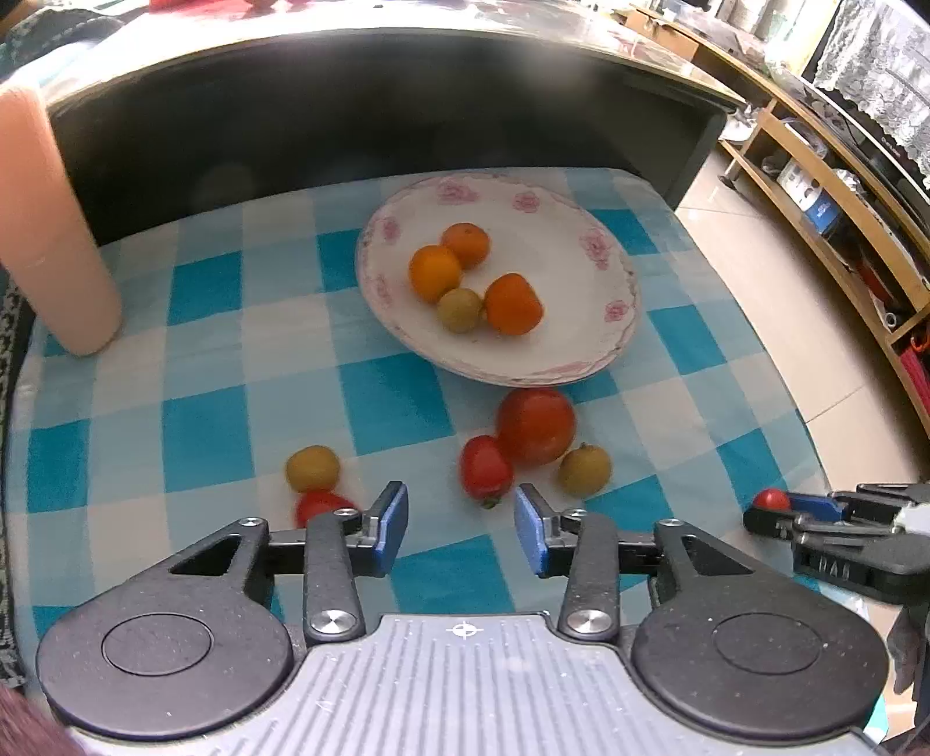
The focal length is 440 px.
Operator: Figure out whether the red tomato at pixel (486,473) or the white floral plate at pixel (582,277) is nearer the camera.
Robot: the red tomato
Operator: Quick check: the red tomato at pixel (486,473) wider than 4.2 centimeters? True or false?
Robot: false
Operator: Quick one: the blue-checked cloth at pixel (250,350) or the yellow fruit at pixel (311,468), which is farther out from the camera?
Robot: the blue-checked cloth
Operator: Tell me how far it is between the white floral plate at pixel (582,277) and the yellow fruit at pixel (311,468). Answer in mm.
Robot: about 221 millimeters
